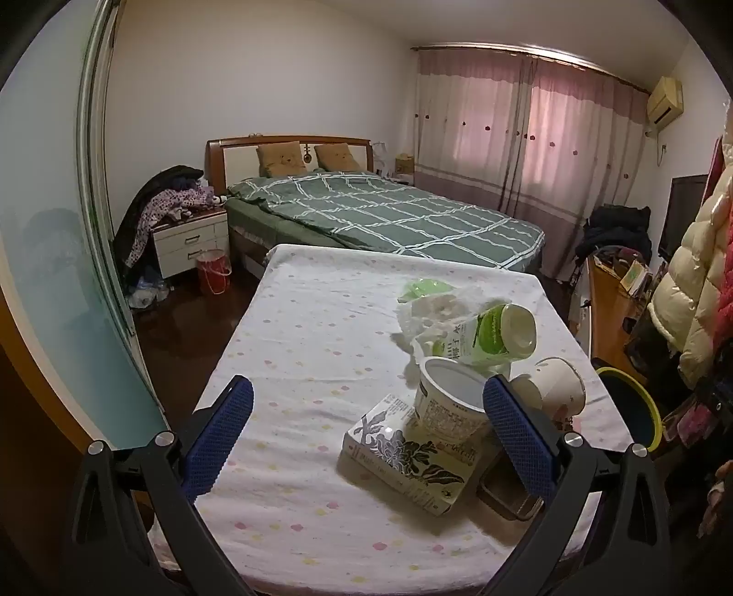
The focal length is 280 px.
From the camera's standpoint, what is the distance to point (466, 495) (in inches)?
8.42

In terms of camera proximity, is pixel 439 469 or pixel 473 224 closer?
pixel 439 469

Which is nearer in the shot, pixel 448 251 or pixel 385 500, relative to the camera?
pixel 385 500

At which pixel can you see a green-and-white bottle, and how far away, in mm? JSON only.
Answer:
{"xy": [490, 334], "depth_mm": 243}

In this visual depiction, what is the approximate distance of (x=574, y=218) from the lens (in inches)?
88.11

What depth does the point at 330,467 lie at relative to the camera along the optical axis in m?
0.236

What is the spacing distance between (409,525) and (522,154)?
3.375 metres

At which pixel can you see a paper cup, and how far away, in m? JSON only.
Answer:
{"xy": [556, 385], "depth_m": 0.224}

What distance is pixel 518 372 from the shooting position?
1.195 feet

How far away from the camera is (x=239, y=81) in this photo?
1678 mm

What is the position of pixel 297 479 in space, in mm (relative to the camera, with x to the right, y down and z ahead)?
(-62, 165, 220)

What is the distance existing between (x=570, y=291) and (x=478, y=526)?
3052 mm

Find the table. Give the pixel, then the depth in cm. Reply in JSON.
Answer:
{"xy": [298, 348], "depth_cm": 37.3}

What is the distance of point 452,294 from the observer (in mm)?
398

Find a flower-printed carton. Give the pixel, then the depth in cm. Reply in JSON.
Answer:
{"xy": [403, 453], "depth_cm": 22.5}

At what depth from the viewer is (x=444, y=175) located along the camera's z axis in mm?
3179

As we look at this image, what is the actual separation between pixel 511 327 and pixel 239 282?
2.000 meters

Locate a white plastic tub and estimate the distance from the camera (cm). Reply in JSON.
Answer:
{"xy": [451, 404], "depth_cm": 20.6}

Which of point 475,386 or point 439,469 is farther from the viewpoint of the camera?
point 475,386

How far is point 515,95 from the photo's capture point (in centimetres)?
217.6

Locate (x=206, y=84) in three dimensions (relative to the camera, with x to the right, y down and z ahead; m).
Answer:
(-1.277, -1.766, 1.496)

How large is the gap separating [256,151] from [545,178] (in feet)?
9.579

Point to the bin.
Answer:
(642, 390)
